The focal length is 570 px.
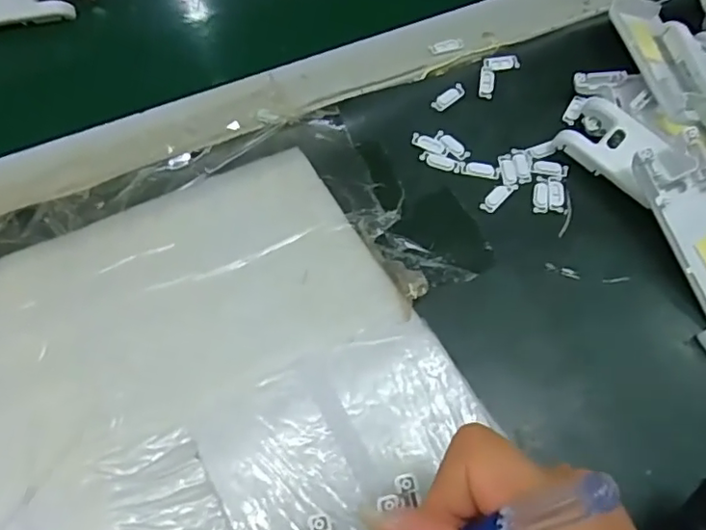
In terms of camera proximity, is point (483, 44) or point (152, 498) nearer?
point (152, 498)

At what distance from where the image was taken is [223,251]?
0.956 ft

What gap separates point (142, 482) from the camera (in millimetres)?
245

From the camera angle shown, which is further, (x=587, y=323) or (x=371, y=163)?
(x=371, y=163)

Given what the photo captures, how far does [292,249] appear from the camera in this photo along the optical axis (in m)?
0.295

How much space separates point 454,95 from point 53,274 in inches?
9.76

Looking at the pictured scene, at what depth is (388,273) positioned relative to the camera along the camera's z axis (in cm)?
29.0

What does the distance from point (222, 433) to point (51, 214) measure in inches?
5.85

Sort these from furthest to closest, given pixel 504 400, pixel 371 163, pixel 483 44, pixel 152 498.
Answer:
pixel 483 44, pixel 371 163, pixel 504 400, pixel 152 498

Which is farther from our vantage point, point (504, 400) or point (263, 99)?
point (263, 99)

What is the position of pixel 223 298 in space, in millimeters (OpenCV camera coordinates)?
(-63, 16, 279)

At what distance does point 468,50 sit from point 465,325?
0.184 m

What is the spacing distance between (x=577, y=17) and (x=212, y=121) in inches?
9.93

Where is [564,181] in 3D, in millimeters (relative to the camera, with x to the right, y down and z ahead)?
(123, -48, 328)

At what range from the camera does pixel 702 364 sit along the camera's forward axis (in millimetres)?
285

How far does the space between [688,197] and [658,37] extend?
0.118 m

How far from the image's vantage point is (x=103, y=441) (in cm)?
24.7

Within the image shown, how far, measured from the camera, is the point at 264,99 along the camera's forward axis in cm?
34.3

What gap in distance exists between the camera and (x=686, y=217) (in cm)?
30.6

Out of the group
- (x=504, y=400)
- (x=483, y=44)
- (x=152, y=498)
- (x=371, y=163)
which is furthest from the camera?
(x=483, y=44)

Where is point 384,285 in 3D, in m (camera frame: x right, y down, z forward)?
(0.016, 0.010, 0.286)

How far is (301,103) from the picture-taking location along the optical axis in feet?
1.126

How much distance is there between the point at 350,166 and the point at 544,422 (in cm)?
17.1
